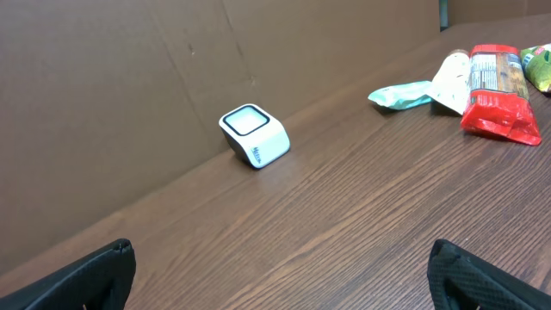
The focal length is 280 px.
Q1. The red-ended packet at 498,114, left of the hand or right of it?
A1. right

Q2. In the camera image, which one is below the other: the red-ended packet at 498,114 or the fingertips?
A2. the fingertips

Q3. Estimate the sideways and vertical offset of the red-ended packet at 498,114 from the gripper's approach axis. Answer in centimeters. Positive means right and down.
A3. [29.0, 3.9]

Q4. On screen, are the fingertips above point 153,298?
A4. yes

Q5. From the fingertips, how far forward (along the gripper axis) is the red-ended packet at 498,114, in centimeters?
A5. 27.9

